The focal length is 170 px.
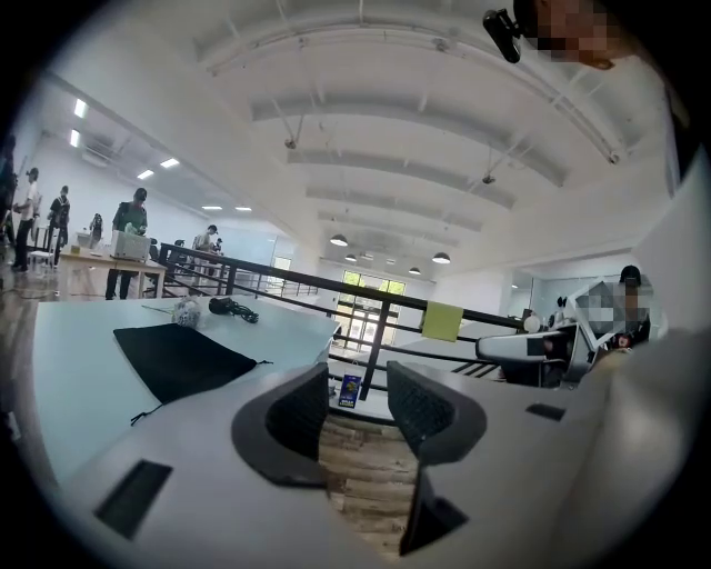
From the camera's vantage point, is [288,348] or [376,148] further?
[376,148]

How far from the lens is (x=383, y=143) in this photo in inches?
104.47

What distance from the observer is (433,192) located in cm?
365.0

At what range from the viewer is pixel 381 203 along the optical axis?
461.9 cm

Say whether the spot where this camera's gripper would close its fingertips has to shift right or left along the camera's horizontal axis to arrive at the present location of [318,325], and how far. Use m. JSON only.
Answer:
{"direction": "left", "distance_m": 0.221}

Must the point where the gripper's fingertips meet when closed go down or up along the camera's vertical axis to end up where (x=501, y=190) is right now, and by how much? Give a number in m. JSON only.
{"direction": "up", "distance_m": 2.126}

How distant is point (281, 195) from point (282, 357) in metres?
4.447

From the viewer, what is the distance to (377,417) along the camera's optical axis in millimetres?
1061

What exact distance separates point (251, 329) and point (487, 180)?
310.8cm

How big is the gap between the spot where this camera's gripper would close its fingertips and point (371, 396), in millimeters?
1509

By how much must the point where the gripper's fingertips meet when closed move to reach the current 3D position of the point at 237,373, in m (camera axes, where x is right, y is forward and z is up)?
(-0.277, 0.195, -0.153)

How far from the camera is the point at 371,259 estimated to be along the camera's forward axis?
280.72 inches

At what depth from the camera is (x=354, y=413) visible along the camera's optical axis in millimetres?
1073

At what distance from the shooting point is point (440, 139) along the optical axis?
85.20 inches

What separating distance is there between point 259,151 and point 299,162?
1.074m

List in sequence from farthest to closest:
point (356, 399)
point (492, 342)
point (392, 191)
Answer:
point (392, 191) → point (356, 399) → point (492, 342)

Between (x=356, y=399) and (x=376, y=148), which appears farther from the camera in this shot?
(x=376, y=148)

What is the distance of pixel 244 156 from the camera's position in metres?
2.292

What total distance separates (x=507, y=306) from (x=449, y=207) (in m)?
3.058

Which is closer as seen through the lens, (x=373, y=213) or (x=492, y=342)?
(x=492, y=342)

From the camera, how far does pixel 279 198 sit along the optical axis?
3719mm

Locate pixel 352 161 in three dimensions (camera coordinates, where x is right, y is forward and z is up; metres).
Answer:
(-0.077, 3.239, 2.697)

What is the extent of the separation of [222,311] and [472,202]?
4.970m

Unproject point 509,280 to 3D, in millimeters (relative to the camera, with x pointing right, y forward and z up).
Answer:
(4044, 3519, 67)

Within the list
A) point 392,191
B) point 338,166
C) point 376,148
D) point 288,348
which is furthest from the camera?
point 392,191

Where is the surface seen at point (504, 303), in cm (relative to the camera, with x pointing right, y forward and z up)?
(382.7, 346.6, -53.7)

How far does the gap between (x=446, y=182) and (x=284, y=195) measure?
3906 millimetres
